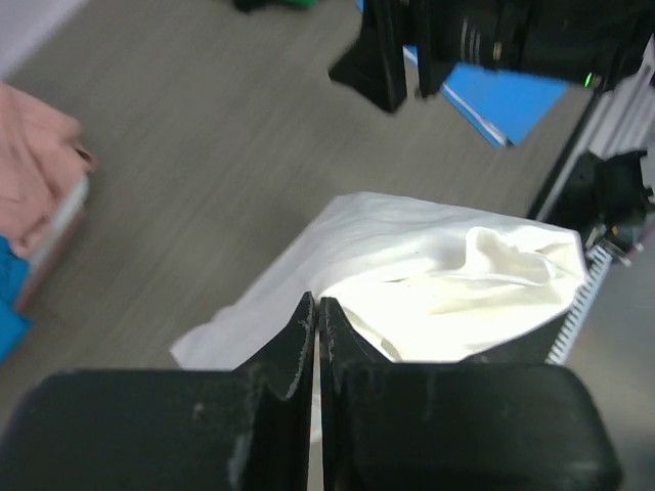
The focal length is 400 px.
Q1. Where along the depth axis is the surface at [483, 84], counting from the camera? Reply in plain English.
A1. It's about 619 mm away.

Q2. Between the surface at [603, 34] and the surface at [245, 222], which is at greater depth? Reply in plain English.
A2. The surface at [245, 222] is deeper.

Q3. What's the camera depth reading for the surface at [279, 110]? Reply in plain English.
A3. Roughly 572 mm.

